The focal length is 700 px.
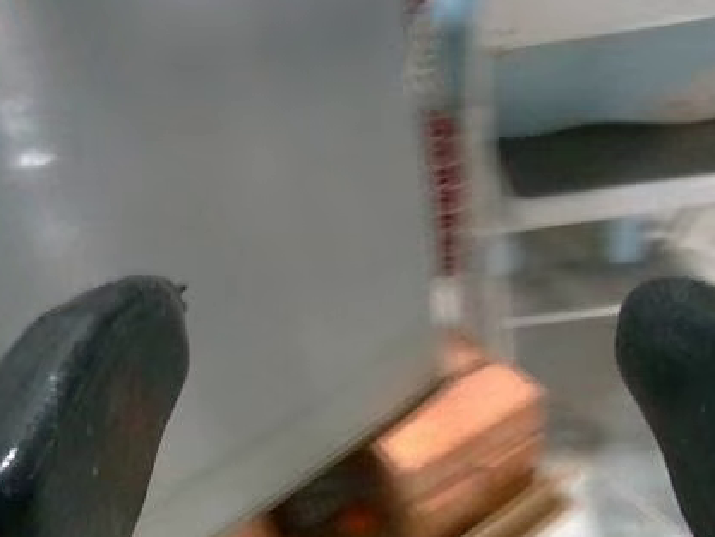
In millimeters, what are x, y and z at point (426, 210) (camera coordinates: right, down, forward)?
(78, -65, 793)

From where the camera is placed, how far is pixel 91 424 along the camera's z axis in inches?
2.75

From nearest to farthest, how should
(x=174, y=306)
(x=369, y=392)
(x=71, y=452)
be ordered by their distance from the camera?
1. (x=71, y=452)
2. (x=174, y=306)
3. (x=369, y=392)

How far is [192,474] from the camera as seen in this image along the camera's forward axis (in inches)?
28.41

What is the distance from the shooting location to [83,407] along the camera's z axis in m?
0.068

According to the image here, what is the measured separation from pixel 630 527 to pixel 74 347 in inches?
39.10

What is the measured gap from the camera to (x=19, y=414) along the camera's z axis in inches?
2.51

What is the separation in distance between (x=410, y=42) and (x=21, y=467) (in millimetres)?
683

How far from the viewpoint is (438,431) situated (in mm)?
871

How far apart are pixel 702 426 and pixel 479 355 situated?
89.1 centimetres

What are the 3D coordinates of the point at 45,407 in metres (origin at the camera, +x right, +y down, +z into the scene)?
(-0.029, 0.013, 0.064)

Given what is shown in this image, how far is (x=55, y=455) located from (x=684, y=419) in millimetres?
71

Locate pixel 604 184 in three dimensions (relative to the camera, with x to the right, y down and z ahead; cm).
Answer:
(31.7, -10.7, 89.6)

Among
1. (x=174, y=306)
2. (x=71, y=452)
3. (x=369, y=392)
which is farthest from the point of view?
(x=369, y=392)

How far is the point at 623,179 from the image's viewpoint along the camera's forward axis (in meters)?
0.896

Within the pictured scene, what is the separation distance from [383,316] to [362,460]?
24.7 centimetres

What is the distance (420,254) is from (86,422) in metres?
0.752

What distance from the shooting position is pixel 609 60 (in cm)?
86.2

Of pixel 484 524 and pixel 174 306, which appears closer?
pixel 174 306

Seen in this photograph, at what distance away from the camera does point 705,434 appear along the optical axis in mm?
80

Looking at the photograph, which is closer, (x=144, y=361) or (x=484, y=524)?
(x=144, y=361)

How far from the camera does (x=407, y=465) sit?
2.765ft
